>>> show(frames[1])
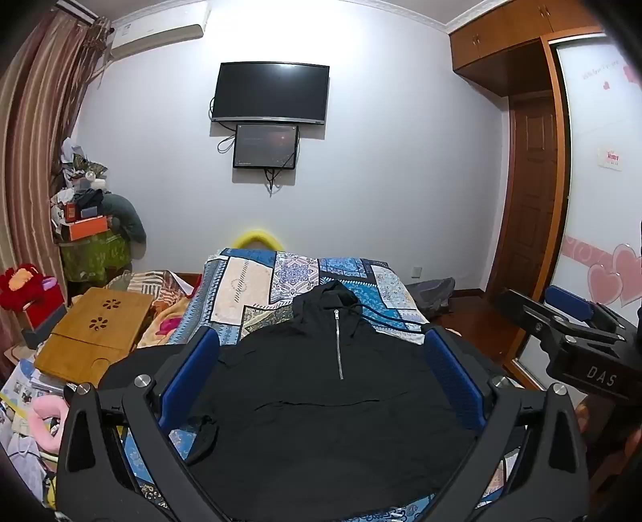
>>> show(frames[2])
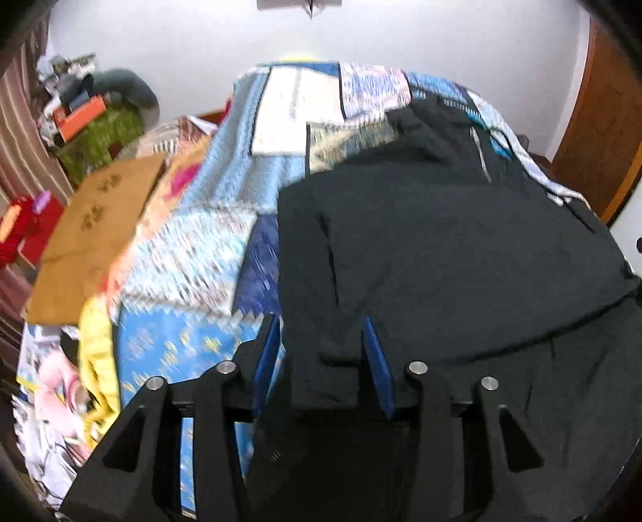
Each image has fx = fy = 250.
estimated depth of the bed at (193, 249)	22 cm
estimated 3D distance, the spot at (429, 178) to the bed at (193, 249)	26 cm
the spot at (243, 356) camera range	9 cm
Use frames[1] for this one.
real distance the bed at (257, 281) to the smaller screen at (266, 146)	96 cm
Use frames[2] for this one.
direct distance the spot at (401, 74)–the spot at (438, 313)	62 cm
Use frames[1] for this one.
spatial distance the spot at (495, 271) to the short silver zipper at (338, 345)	212 cm
